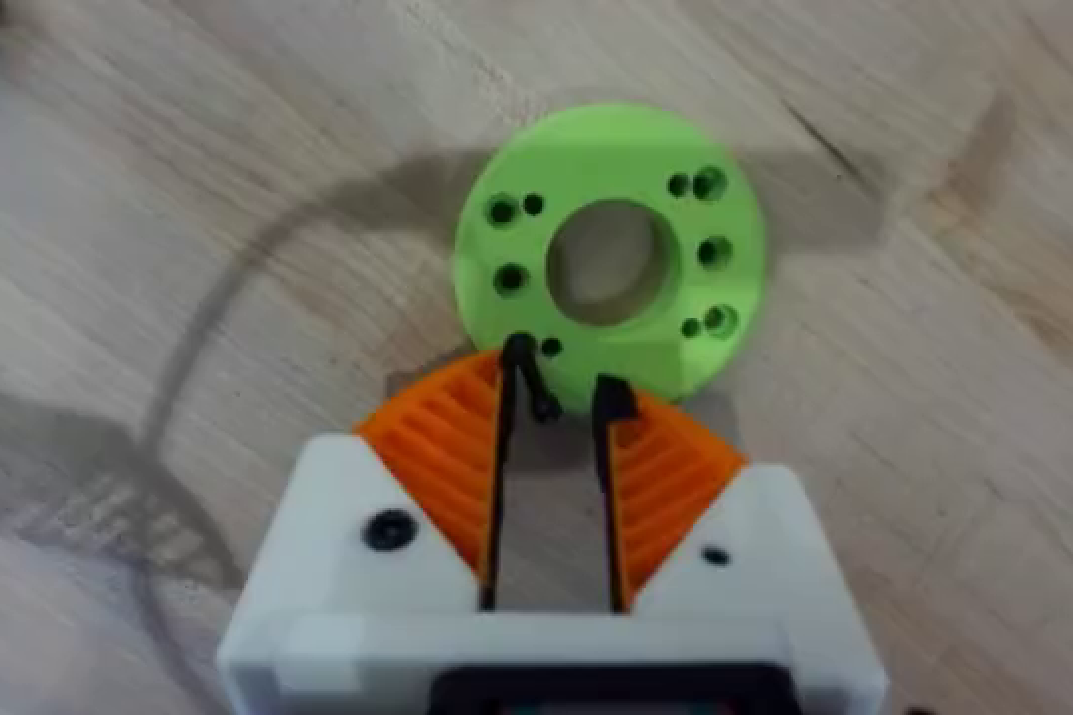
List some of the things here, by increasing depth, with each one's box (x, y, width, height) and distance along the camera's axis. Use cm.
- black screw: [362, 508, 57, 44], 11.0 cm
- black screw: [501, 332, 61, 91], 17.2 cm
- lime green plastic ring: [453, 105, 312, 308], 19.9 cm

